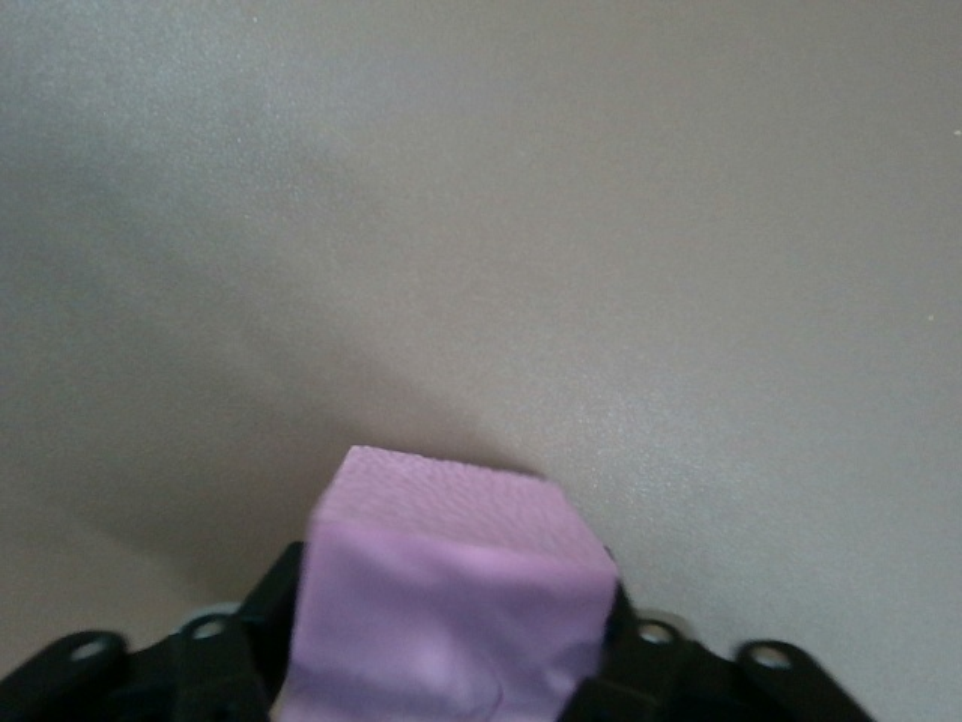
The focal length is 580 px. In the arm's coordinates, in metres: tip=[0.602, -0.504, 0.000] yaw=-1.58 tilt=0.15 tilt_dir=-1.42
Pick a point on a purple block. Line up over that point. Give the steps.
Purple block: at (456, 597)
Spot straight below the gripper: (449, 587)
Error right in the image ≈ -0.002 m
Error up in the image ≈ 0.023 m
Image right, in the arm's axes = (cos(yaw), sin(yaw)) = (cos(-1.58), sin(-1.58)) = (-0.009, -1.000)
Image up, in the arm's axes = (-sin(yaw), cos(yaw)) = (1.000, -0.009)
Move = error right * image right + error up * image up = -0.002 * (-0.009, -1.000) + 0.023 * (1.000, -0.009) = (0.023, 0.002) m
Target = tip + move = (0.602, -0.504) + (0.023, 0.002) = (0.625, -0.502) m
Distance to move = sqrt(0.023^2 + 0.002^2) = 0.023 m
Lined up before the move (within 0.02 m)? 0.023 >= 0.02, so no
